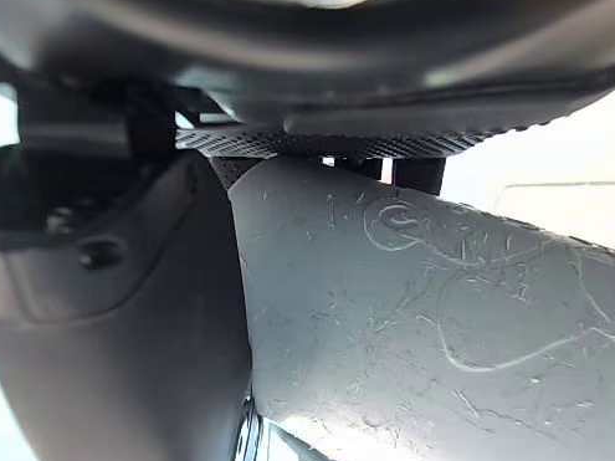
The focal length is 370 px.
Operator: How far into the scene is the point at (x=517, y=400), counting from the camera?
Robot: 6.4 centimeters
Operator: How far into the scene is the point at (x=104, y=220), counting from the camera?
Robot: 4.7 centimeters
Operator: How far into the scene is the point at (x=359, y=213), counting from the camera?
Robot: 8.5 centimeters
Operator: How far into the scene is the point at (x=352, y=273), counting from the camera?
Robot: 8.1 centimeters
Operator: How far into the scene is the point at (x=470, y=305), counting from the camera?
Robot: 7.4 centimeters
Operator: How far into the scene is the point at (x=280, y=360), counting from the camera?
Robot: 8.1 centimeters
